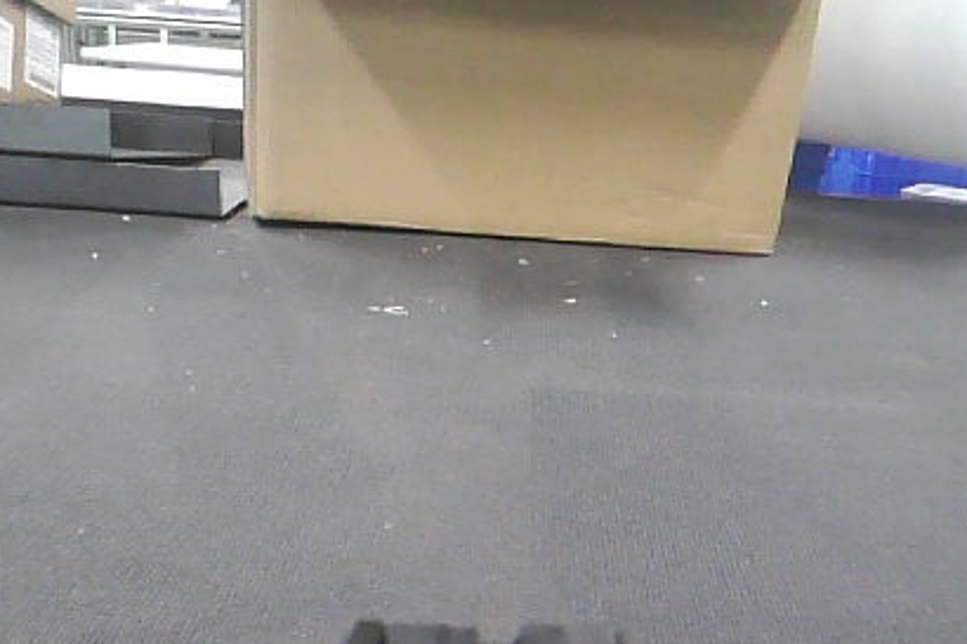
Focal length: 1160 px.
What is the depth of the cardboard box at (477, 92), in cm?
90.7
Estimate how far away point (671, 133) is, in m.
0.928
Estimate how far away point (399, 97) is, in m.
0.895
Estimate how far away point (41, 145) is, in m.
0.912
